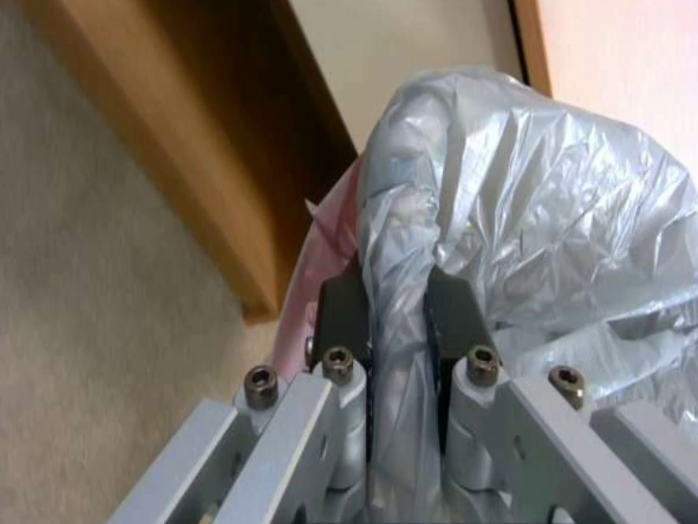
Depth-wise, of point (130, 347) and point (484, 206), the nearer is point (484, 206).
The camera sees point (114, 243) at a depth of forty-three centimetres.
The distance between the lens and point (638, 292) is seventeen centimetres.
